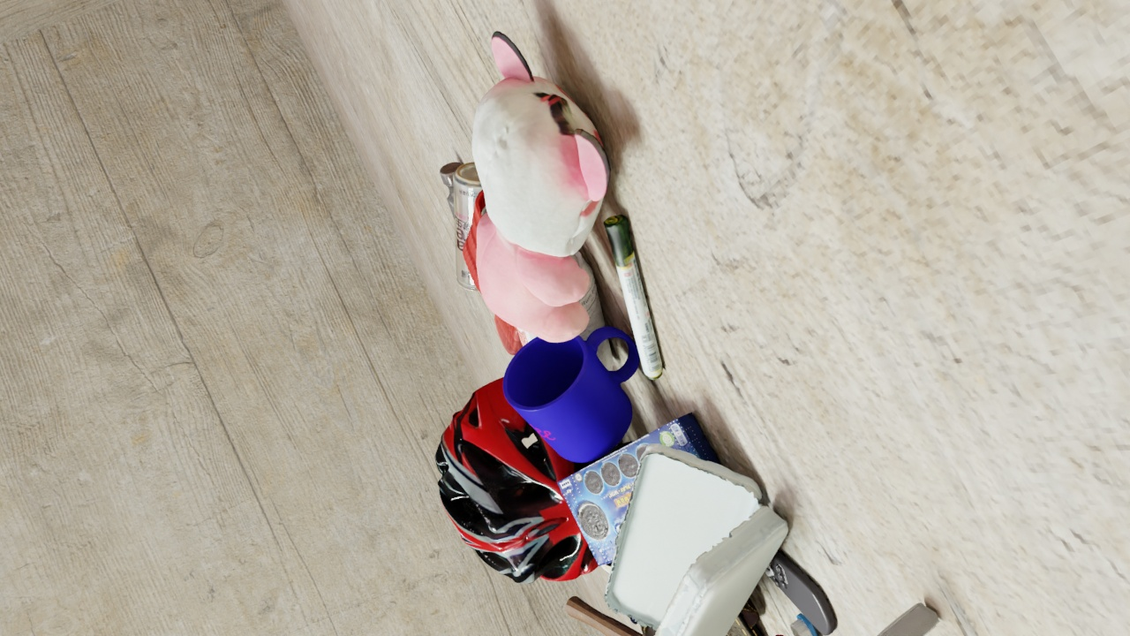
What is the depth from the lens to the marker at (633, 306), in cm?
60.1
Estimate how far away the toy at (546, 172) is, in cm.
57.1
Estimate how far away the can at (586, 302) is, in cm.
73.2
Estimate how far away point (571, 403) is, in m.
0.642
